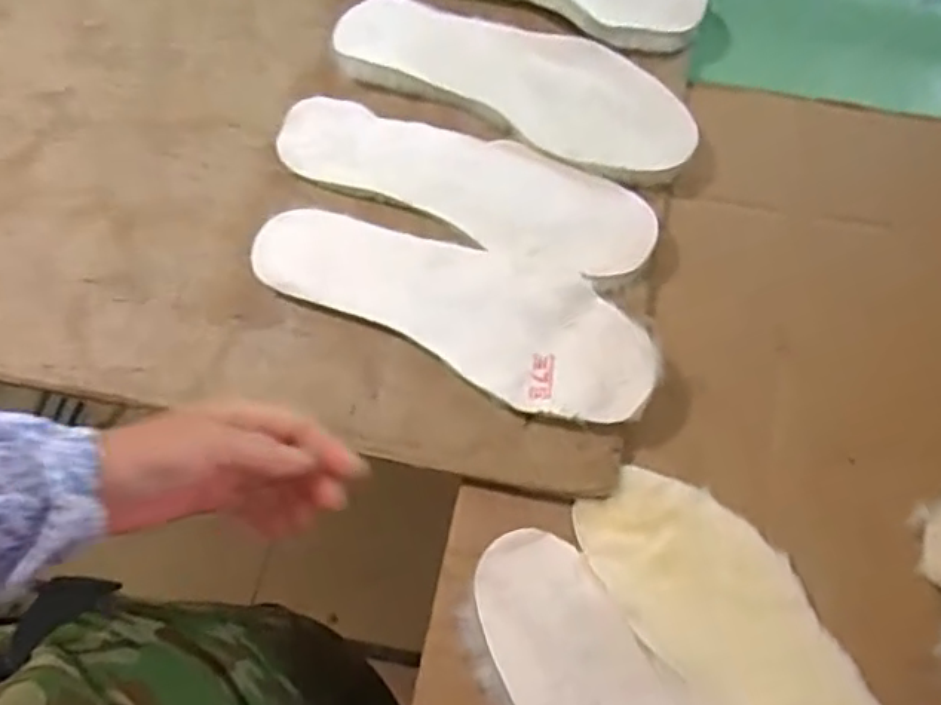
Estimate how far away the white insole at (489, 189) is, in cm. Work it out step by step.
Edge pixels: (286, 112), (651, 253)
True span ≈ 27.6 cm
Apparent span = √((651 - 286)² + (253 - 112)²) = 391 px
Focal length ≈ 820 px
Distance = focal length × true span / apparent span = 820 × 27.6 / 391 = 57.9 cm
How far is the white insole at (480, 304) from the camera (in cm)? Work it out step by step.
Edge pixels: (250, 266), (660, 371)
True span ≈ 27.7 cm
Apparent span = √((660 - 250)² + (371 - 266)²) = 423 px
Distance = focal length × true span / apparent span = 820 × 27.7 / 423 = 53.7 cm
